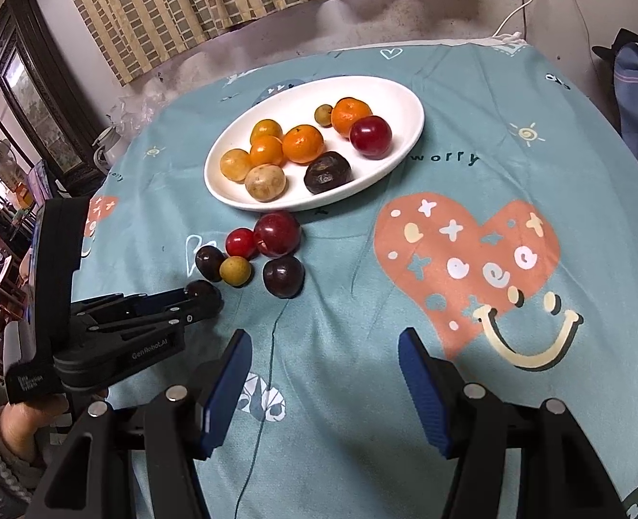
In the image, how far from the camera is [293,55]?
0.917 metres

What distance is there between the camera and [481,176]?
22.5cm

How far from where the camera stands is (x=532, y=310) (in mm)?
157

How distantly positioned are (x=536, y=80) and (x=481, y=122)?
0.170 meters

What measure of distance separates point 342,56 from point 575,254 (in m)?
0.511

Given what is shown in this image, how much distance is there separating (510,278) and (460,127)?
7.08 inches

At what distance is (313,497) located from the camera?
140mm

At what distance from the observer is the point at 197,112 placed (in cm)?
51.7

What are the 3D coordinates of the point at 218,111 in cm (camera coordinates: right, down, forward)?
(-18.7, -27.2, 47.4)

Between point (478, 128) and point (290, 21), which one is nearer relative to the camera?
point (478, 128)

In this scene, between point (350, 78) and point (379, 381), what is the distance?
369 millimetres

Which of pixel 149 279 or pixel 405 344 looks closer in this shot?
pixel 405 344

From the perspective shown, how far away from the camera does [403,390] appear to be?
0.163m

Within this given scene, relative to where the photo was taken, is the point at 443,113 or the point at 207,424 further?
the point at 443,113

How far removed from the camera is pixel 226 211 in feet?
1.010

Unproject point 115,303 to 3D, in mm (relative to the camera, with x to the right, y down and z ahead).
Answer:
(-162, 35, 192)

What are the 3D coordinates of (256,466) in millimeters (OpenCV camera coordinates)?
(-44, 140, 161)

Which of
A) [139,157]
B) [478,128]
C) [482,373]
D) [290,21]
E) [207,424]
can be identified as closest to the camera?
[207,424]

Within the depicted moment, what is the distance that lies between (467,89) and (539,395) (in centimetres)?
35.7

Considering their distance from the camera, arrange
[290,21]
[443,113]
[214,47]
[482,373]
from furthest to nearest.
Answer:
[214,47] → [290,21] → [443,113] → [482,373]

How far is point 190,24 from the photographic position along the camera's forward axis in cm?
69.6

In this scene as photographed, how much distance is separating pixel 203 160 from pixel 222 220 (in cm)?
14.9

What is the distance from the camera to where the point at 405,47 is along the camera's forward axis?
0.437m
